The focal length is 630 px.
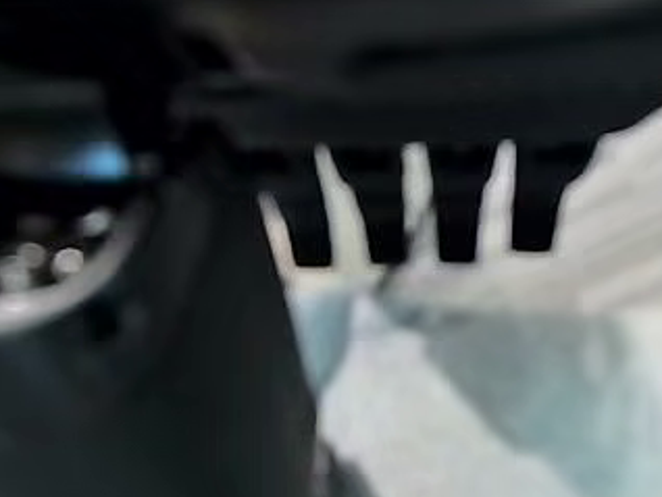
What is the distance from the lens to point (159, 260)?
73 millimetres

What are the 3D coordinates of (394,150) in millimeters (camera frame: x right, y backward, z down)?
(9, -91, -14)

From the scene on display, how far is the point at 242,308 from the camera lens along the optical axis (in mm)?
86

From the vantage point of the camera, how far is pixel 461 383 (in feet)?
0.579

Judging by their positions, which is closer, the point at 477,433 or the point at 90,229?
the point at 90,229

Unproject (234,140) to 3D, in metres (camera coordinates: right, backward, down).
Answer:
(-0.011, -0.080, -0.013)

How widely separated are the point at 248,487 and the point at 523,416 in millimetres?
115

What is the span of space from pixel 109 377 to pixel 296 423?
1.38 inches

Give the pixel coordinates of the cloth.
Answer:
(596, 406)

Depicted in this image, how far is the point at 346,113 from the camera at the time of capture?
0.235 feet

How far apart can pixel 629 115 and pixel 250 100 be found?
41 millimetres

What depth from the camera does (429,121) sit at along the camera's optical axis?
71mm

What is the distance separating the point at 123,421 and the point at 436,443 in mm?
111

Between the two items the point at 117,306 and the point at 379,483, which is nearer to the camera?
the point at 117,306

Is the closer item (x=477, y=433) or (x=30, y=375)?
(x=30, y=375)

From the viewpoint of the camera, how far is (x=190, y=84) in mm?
69

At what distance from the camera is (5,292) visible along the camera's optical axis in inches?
2.68

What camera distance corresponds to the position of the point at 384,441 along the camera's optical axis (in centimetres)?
17.2
